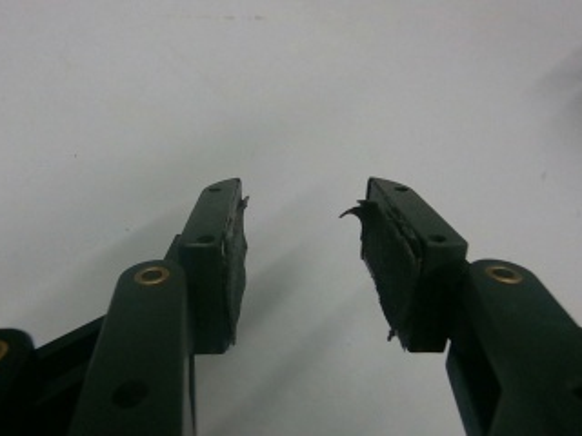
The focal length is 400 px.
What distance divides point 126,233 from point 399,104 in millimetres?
135

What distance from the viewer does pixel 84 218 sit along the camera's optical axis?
12.9 centimetres

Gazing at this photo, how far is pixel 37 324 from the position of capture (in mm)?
112

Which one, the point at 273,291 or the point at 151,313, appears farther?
the point at 273,291

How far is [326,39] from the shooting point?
19.6 cm

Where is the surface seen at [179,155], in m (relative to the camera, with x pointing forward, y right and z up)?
(0.148, -0.042, 0.024)

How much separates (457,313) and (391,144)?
0.113 m

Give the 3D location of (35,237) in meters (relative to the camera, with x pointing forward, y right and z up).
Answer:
(0.122, -0.082, -0.006)

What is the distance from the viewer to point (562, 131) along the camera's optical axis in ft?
0.693

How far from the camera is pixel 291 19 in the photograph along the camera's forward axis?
196 mm

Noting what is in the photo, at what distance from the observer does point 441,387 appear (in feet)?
0.443

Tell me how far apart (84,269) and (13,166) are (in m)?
0.046

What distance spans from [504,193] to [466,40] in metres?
0.098

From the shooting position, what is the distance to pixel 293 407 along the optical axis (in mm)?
120

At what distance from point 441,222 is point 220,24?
5.85 inches

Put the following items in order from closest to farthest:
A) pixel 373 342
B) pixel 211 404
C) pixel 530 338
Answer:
pixel 530 338, pixel 211 404, pixel 373 342

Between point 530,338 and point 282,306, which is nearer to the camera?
point 530,338

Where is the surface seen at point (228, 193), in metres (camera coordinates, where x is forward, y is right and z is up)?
(0.099, -0.016, 0.006)

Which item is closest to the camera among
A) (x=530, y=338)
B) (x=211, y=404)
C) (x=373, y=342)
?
(x=530, y=338)

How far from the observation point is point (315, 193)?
6.14 inches

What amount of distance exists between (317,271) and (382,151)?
66mm

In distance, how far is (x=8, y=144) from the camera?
0.435ft

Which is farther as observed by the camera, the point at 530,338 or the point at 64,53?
the point at 64,53
